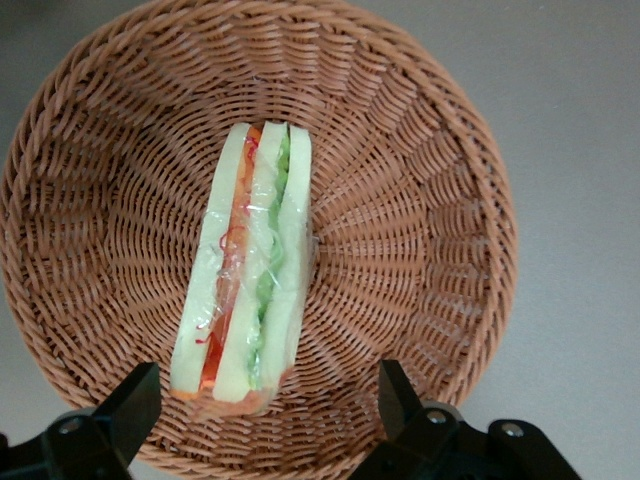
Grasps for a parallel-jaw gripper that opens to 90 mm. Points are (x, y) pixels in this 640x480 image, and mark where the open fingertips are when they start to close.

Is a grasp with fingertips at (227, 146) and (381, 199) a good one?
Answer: No

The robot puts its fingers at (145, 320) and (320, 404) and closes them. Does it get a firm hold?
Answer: Yes

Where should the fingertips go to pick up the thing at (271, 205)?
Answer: [[147, 289], [344, 307]]

